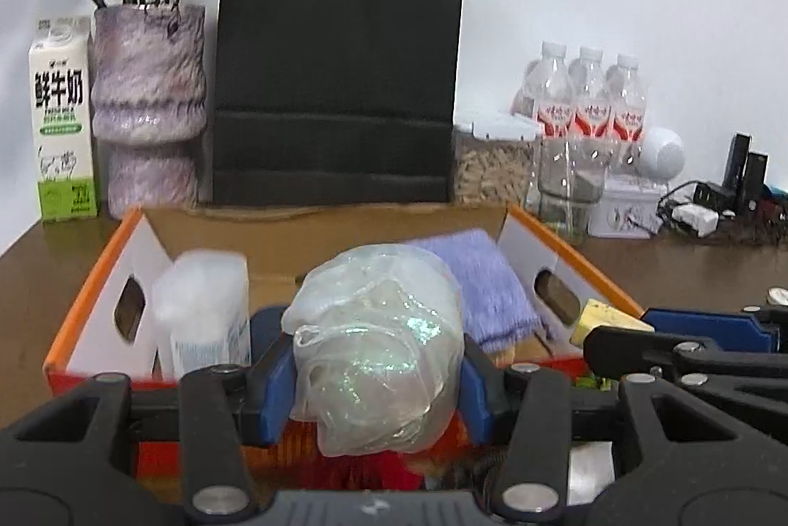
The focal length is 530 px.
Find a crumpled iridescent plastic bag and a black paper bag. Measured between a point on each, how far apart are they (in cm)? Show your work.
Crumpled iridescent plastic bag: pixel (375, 351), depth ≈ 12.5 cm
Black paper bag: pixel (336, 67), depth ≈ 53.4 cm
Offset in the image plane ≈ 19.0 cm
Depth offset = 53.4 - 12.5 = 40.9 cm
Distance = √(offset in the image plane² + depth offset²) = √(19.0² + 40.9²) = 45.1 cm
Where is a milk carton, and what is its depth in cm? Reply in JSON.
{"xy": [59, 116], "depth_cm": 51.2}
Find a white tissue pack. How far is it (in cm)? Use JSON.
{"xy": [205, 315], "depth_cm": 26.1}
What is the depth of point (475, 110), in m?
0.69
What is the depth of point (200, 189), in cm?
61.6
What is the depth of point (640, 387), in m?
0.09
